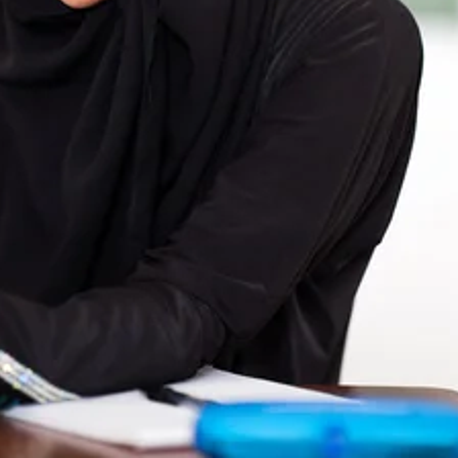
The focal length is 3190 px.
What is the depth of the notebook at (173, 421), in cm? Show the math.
Endpoints: (4, 414), (341, 399)
Physical span ≈ 21.5 cm
Span in pixels = √((341 − 4)² + (414 − 399)²) = 337 px
Depth = focal length × physical span / span in pixels = 3190 × 21.5 / 337 = 203.5 cm
